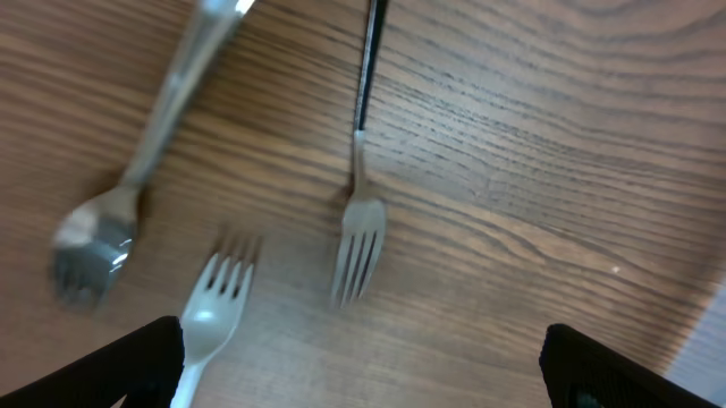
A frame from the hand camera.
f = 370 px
(1) Give the depth of point (211, 277) relative to the camera.
Solution: I'd estimate 17.2 cm.
(2) How far apart, point to point, are point (516, 90) and point (327, 31)?
Solution: Estimated: 8.7 cm.
(3) Let me know the depth of point (327, 31).
Solution: It's 15.3 cm away.
(4) For this image, determine the depth of point (244, 49).
Solution: Approximately 15.2 cm.
(5) Point (228, 160) is how far from the camera?
Solution: Close to 16.2 cm.
(6) how far away is point (244, 49) from point (211, 277)
Solution: ~10.3 cm
